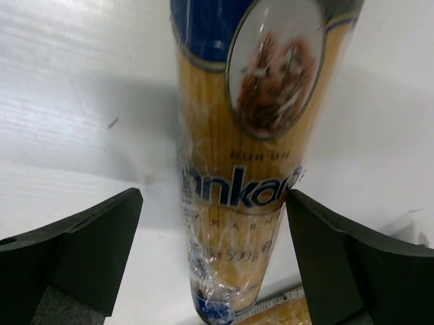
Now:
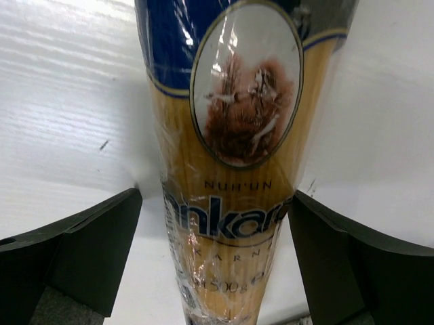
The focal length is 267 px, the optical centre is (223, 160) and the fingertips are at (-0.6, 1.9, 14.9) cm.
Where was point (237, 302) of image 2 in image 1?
[248, 271]
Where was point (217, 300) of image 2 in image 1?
[230, 269]
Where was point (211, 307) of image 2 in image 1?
[224, 276]
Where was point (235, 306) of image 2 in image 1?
[246, 274]
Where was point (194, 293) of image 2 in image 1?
[208, 265]
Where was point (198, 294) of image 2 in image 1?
[211, 266]
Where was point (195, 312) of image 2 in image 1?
[207, 284]
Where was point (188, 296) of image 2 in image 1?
[200, 269]
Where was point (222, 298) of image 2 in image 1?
[235, 267]
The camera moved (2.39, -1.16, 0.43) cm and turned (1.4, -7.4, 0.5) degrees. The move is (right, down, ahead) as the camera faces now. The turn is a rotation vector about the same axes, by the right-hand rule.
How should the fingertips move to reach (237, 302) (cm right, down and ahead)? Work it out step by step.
Same point in image 1: (248, 271)
Lens distortion: small
With the camera's turn undone = (248, 271) rotated by (-1.4, 7.4, -0.5) degrees = (285, 281)
Disparity in x = 285 - 237 = 48 px
Pixels from centre = 285 - 223 = 62 px
Depth = (focal length * move right - pixels from centre * move ahead) / disparity = (267 * 2.39 - 62 * 0.43) / 48 = (638.13 - 26.66) / 48 = 611.47 / 48 = 12.7 cm
Right of the camera = (x - centre x) * depth / focal length = (237 - 223) * 12.7 / 267 = 0.7 cm
Down from the camera = (y - centre y) * depth / focal length = (302 - 160) * 12.7 / 267 = 6.8 cm
From the fingertips = (right, down, depth) - fingertips = (0.7, 6.8, 12.7) - (-0.6, 1.9, 14.9) = (1.3, 4.9, -2.2) cm
Between the fingers? no
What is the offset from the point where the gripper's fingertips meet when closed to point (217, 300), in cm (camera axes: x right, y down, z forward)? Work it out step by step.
Same point in image 1: (230, 269)
Lens distortion: small
With the camera's turn undone = (230, 269) rotated by (-1.4, 7.4, -0.5) degrees = (266, 278)
Disparity in x = 266 - 217 = 49 px
Pixels from centre = 266 - 223 = 43 px
Depth = (focal length * move right - pixels from centre * move ahead) / disparity = (267 * 2.39 - 43 * 0.43) / 49 = (638.13 - 18.49) / 49 = 619.64 / 49 = 12.6 cm
Right of the camera = (x - centre x) * depth / focal length = (217 - 223) * 12.6 / 267 = -0.3 cm
Down from the camera = (y - centre y) * depth / focal length = (300 - 160) * 12.6 / 267 = 6.6 cm
From the fingertips = (right, down, depth) - fingertips = (-0.3, 6.6, 12.6) - (-0.6, 1.9, 14.9) = (0.3, 4.7, -2.3) cm
Between the fingers? no
